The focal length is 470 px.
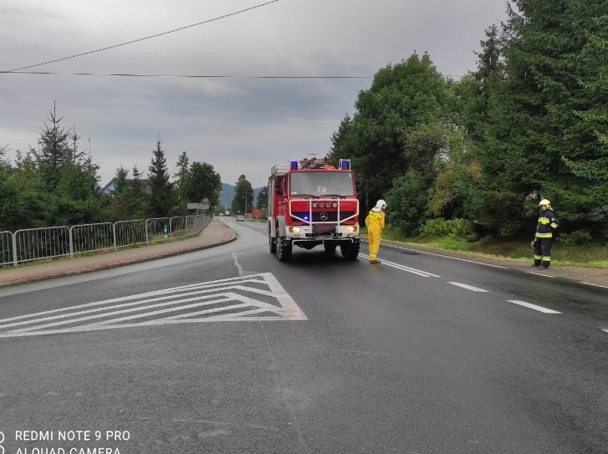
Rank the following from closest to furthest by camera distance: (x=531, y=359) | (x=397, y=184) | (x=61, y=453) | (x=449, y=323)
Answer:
(x=61, y=453)
(x=531, y=359)
(x=449, y=323)
(x=397, y=184)

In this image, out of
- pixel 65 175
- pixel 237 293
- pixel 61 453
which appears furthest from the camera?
pixel 65 175

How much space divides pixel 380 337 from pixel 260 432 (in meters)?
2.72

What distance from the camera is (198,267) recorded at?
1371 centimetres

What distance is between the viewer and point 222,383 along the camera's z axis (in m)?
4.24

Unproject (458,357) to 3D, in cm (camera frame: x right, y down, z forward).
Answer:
(163, 137, 490)

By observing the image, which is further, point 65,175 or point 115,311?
point 65,175

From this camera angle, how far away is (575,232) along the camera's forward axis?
1785cm

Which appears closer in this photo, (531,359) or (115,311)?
(531,359)

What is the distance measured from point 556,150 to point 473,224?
6.44 meters

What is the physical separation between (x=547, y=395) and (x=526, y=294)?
18.3 ft

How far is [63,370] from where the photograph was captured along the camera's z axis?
4.68 metres

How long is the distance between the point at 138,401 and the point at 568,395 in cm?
357

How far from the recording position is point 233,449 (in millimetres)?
3069

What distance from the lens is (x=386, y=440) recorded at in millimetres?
3159

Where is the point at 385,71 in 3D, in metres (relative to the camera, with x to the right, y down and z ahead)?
(7.56, -14.49, 42.75)

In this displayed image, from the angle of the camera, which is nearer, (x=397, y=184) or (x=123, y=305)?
(x=123, y=305)

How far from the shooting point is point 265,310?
7.35 m

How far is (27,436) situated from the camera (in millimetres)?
3326

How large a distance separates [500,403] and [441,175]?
28.6 meters

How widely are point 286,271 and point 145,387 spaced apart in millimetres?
8141

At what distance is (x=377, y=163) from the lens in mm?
44598

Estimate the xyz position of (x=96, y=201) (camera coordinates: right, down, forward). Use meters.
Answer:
(-10.48, -1.32, 23.67)
